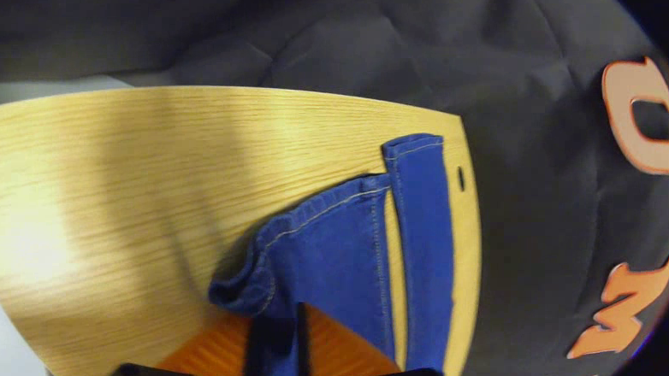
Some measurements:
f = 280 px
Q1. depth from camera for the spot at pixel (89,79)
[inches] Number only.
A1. 20.5

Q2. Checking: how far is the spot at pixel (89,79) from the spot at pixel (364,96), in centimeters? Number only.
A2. 86.4

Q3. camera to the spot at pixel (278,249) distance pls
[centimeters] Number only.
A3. 15.3

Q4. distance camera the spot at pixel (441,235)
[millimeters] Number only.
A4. 400

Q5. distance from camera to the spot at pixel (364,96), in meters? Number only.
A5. 0.768

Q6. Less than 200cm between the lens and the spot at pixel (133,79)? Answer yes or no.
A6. Yes

